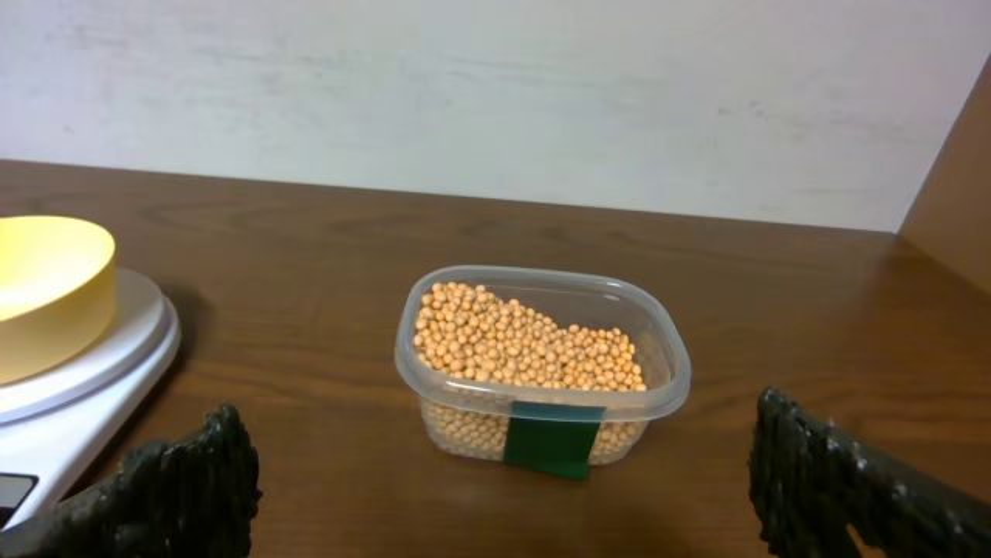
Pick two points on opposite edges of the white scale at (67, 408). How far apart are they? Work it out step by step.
True size ~ 4.9 cm
Edges: (39, 374), (111, 435)
Size in the image = sqrt((111 - 39)**2 + (435 - 374)**2) = 94 px
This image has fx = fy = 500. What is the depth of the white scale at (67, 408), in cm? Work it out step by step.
Depth = focal length * true size / size in the image = 500 * 4.9 / 94 = 26.1 cm
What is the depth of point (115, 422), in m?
0.272
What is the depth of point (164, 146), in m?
0.576
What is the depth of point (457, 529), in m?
0.255
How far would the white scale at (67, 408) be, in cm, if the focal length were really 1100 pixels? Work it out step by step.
Depth = focal length * true size / size in the image = 1100 * 4.9 / 94 = 57.3 cm
